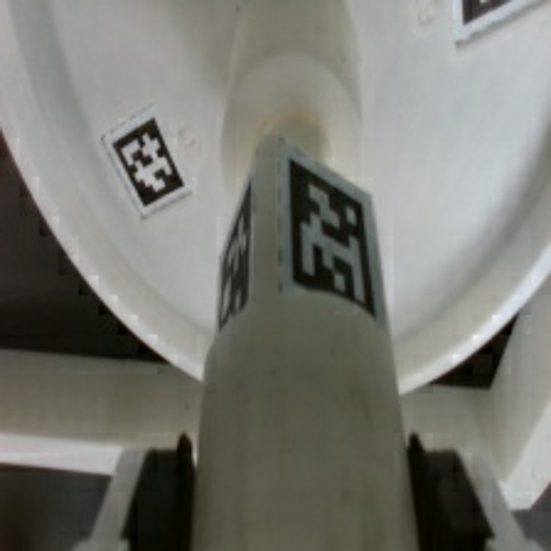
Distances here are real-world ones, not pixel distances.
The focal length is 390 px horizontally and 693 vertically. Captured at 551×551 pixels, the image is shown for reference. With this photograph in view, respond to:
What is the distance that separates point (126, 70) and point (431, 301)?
0.435ft

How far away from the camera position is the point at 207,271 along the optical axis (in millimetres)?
179

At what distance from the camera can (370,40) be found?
12.0 centimetres

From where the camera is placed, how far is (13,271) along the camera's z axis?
0.650ft

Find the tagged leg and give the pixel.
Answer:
(301,345)

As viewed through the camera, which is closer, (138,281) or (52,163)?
(52,163)

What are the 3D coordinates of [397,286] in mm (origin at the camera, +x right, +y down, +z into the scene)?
(51, 4, 168)

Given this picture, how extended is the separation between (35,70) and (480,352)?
0.657ft

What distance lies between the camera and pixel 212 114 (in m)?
0.14

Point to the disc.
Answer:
[111, 75]

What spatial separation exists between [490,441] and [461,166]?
95 millimetres

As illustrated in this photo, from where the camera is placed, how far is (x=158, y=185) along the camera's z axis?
15.9cm

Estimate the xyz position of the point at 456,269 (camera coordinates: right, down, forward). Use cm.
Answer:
(7.3, 0.0, 16.0)

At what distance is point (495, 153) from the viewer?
0.13m

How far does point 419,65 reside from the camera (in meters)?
0.12

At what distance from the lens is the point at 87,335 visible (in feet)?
0.71

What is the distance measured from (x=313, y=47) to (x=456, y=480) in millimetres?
71

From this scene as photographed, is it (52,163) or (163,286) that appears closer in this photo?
(52,163)
